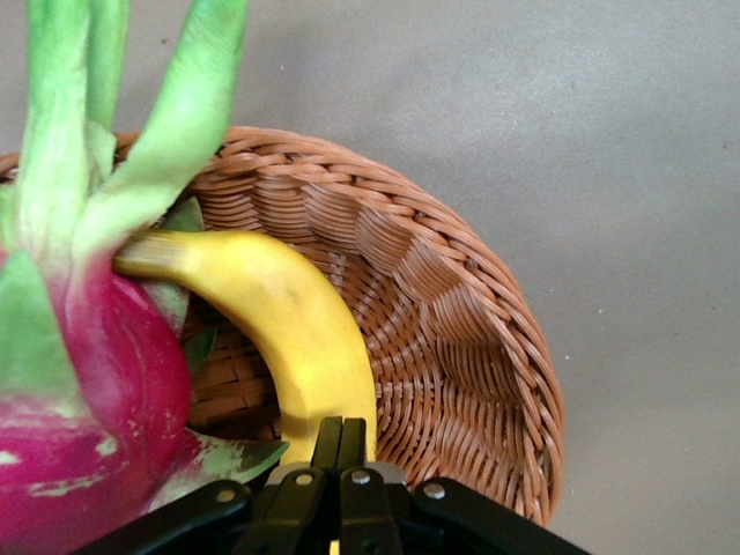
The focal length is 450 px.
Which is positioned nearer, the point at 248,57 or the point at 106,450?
the point at 106,450

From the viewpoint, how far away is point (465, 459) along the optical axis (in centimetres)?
20.2

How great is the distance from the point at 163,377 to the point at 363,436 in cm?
6.3

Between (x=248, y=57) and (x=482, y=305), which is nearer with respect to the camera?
(x=482, y=305)

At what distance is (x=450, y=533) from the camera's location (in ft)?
0.33

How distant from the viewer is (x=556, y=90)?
0.690 feet

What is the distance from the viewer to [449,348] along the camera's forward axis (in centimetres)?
20.6

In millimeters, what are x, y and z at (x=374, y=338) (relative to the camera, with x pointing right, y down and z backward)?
(1, 28, -215)

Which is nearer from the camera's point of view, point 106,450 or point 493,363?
point 106,450

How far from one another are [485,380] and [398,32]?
6.31 inches

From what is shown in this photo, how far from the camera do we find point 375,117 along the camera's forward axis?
0.686ft

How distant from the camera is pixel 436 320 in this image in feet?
0.67

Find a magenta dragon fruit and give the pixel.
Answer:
[80, 383]

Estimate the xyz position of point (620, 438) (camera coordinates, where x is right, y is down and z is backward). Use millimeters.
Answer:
(134, 86, -240)

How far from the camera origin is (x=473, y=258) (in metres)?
0.15

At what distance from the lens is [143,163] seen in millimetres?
113

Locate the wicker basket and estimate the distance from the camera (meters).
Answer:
(463, 335), 0.187 meters

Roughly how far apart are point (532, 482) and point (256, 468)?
0.10 m

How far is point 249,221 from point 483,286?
0.09 m

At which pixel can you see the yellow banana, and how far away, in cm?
[285,319], 14.2 cm
